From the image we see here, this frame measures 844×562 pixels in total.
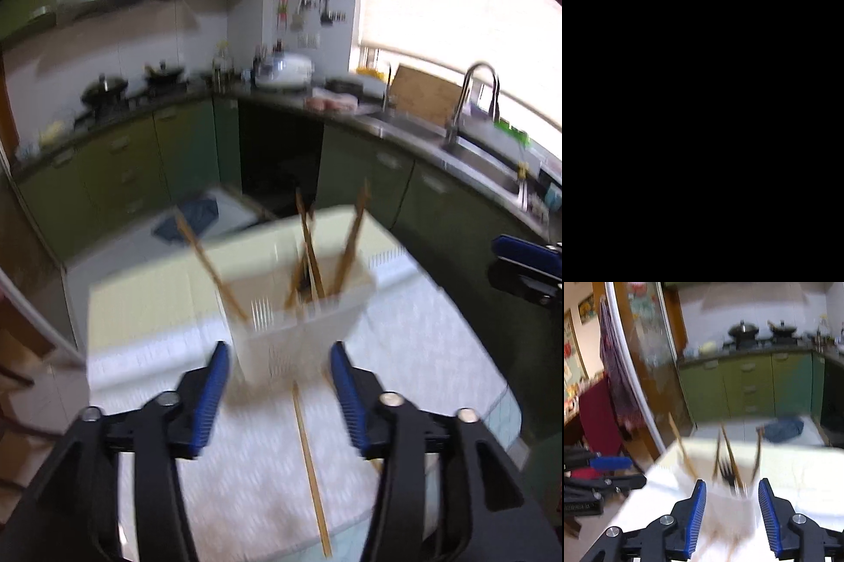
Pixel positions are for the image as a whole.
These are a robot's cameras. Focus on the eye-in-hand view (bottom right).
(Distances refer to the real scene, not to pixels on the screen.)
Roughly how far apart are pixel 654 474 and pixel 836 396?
4.199 feet

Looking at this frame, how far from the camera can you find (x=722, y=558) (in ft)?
0.918

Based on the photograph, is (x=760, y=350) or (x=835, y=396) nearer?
(x=835, y=396)

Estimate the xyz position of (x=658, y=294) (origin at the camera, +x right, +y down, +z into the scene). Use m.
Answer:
(-0.474, -1.218, 1.397)

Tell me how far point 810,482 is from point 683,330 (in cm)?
210.4

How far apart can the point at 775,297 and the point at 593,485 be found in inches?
90.45

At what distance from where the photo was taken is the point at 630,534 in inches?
2.70

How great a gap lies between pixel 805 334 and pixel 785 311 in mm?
364

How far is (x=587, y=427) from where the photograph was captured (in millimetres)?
950

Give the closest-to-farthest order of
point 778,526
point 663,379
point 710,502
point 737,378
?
1. point 778,526
2. point 710,502
3. point 663,379
4. point 737,378

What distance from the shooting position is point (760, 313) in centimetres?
176.6

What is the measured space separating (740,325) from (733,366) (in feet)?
1.449

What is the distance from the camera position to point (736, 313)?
71.75 inches

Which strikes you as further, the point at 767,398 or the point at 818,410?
the point at 767,398

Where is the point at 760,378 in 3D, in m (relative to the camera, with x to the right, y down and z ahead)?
(0.521, -0.428, 1.646)

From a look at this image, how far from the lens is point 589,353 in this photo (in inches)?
92.74

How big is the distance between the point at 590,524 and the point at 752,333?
237.8 cm

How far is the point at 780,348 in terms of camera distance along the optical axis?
57.46 inches

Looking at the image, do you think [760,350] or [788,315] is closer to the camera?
[760,350]

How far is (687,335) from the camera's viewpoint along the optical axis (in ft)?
6.719

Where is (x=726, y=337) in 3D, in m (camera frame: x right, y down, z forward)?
(0.228, -1.006, 1.971)

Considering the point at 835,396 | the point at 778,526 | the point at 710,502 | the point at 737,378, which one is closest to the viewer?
the point at 778,526

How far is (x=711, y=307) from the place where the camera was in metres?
1.829
